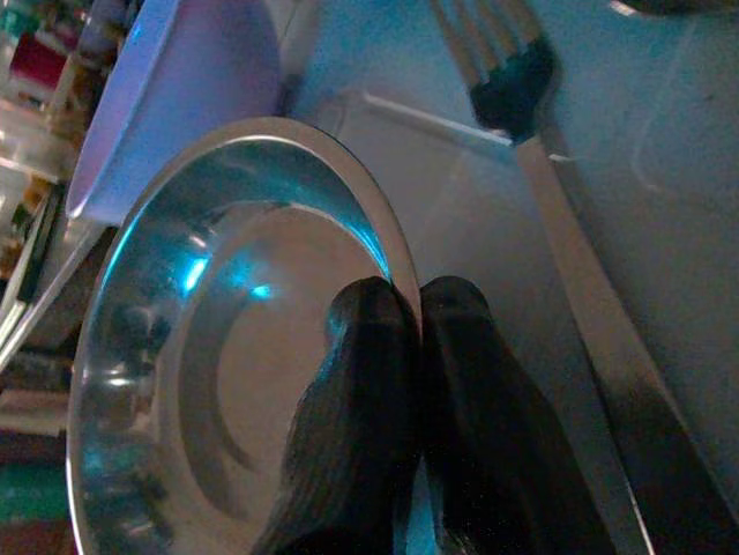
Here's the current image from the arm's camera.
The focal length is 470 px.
* **the fork located at x=550, y=185 depth:** 104 mm.
* **point x=135, y=481 depth:** 155 mm.
* **point x=251, y=135 depth:** 123 mm.
* **point x=166, y=234 depth:** 160 mm.
* **point x=274, y=280 depth:** 154 mm.
* **point x=724, y=198 depth:** 84 mm.
* **Distance (the fork located at x=550, y=185, point x=724, y=198):** 32 mm.
* **point x=271, y=246 depth estimate:** 155 mm.
